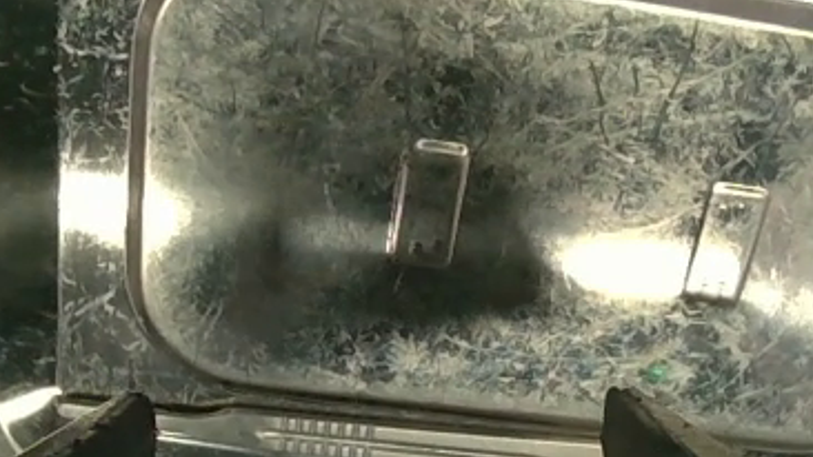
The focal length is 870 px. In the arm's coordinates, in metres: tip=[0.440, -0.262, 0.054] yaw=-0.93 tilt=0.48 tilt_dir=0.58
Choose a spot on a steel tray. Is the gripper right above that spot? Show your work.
Steel tray: pixel (392, 87)
Spot straight below the gripper: (381, 326)
Gap right in the image ≈ 0.002 m
Gap up in the image ≈ 0.048 m
Image right, in the arm's axes = (cos(yaw), sin(yaw)) = (cos(-0.93), sin(-0.93)) = (0.598, -0.802)
Image up, in the arm's axes = (-sin(yaw), cos(yaw)) = (0.802, 0.598)
Move = gap right · image right + gap up · image up = 0.002 · (0.598, -0.802) + 0.048 · (0.802, 0.598) = (0.040, 0.027) m
Goal = tip + move = (0.440, -0.262) + (0.040, 0.027) = (0.480, -0.235) m
Length of the move = √(0.040² + 0.027²) = 0.048 m
Lined up (within 0.02 m)? 0.048 ≥ 0.02, so no
